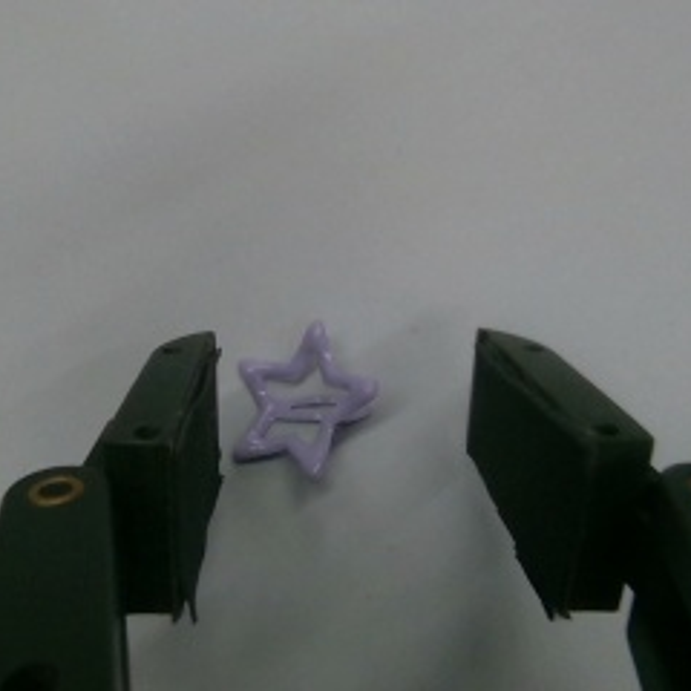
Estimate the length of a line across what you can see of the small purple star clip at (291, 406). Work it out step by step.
Physical size ~ 2.6 cm
Edges: (251, 459), (331, 354)
Size in the image = sqrt((331 - 251)**2 + (459 - 354)**2) = 132 px
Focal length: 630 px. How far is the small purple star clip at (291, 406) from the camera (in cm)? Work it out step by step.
Distance from the camera = focal length * physical size / size in the image = 630 * 2.6 / 132 = 12.4 cm
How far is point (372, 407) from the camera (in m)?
0.12
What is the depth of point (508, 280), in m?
0.13
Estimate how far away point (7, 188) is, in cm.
14.7
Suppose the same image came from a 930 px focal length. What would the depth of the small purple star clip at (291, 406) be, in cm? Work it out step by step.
Distance from the camera = focal length * physical size / size in the image = 930 * 2.6 / 132 = 18.3 cm
